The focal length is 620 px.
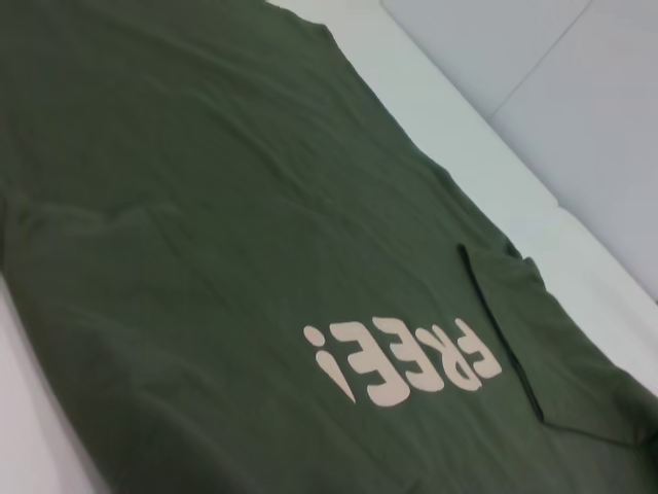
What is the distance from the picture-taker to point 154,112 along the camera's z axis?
406mm

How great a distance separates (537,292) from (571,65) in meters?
0.540

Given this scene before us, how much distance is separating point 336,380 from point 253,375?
52mm

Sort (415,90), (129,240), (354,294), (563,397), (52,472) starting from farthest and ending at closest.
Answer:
(415,90), (563,397), (354,294), (129,240), (52,472)

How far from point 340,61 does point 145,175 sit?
17.84 inches

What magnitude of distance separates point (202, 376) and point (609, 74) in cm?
84.7

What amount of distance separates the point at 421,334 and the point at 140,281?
0.637 feet

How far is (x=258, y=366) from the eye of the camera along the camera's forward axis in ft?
0.964

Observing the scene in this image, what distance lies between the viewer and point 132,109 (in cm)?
39.2

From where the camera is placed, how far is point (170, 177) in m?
0.362

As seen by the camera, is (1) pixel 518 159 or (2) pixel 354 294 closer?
(2) pixel 354 294

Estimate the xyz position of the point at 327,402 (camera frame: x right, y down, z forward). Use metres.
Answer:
(0.002, 0.074, 0.304)

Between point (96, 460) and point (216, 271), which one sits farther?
point (216, 271)

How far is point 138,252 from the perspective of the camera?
299 millimetres

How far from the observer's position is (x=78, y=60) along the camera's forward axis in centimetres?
39.6

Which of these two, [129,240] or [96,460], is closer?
[96,460]

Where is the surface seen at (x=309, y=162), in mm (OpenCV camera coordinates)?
(-10, -70, 493)

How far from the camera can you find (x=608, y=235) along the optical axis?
0.899m

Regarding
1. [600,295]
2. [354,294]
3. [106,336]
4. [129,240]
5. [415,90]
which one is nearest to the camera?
[106,336]

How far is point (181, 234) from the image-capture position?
0.330 meters

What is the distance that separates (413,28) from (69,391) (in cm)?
105.4

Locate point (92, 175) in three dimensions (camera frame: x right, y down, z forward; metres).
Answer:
(-0.117, -0.039, 0.321)

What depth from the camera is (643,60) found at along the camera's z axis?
0.877 metres
